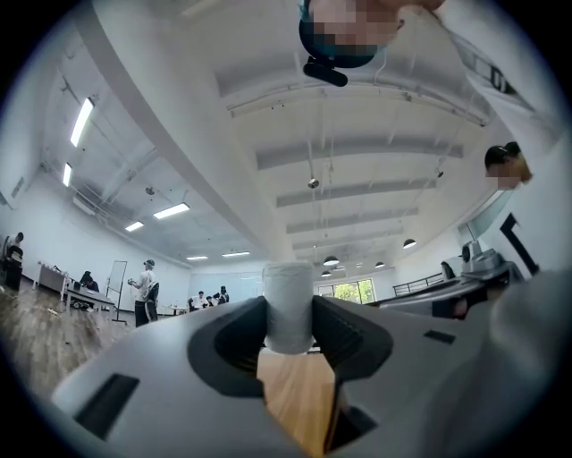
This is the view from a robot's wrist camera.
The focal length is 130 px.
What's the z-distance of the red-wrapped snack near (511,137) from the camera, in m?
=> not in this picture
